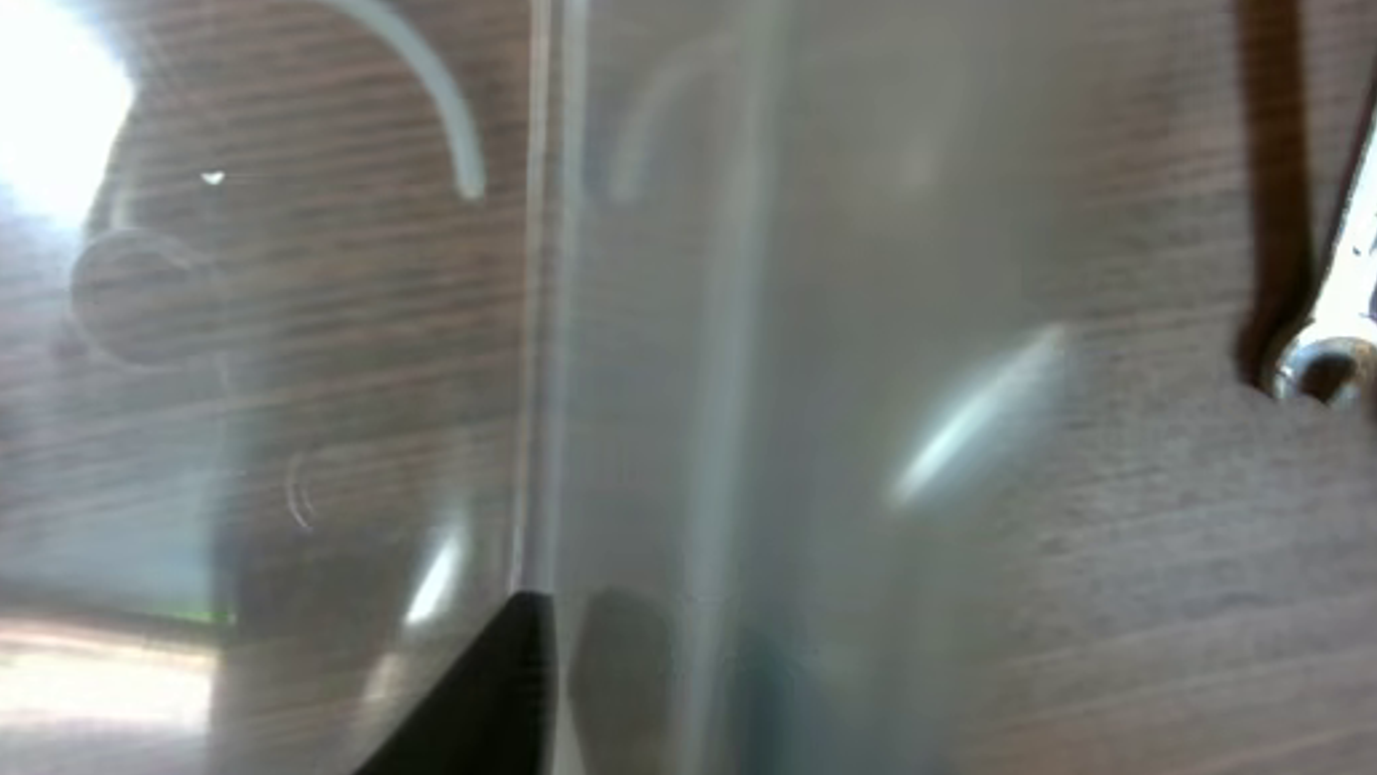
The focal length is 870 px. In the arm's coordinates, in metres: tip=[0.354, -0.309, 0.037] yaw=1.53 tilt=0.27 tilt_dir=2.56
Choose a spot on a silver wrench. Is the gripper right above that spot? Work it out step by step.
Silver wrench: pixel (1335, 340)
Spot straight below the gripper: (613, 466)
Error right in the picture: about 0.124 m
Error up in the picture: about 0.019 m
Picture right, in the arm's axes = (cos(yaw), sin(yaw)) = (cos(1.53), sin(1.53)) = (0.041, 0.999)
Picture up, in the arm's axes = (-sin(yaw), cos(yaw)) = (-0.999, 0.041)
Move = error right * picture right + error up * picture up = 0.124 * (0.041, 0.999) + 0.019 * (-0.999, 0.041) = (-0.014, 0.125) m
New position = tip + move = (0.354, -0.309) + (-0.014, 0.125) = (0.340, -0.184) m
Distance to move = sqrt((-0.014)^2 + 0.125^2) = 0.126 m
Lined up (within 0.02 m)? 0.126 >= 0.02, so no
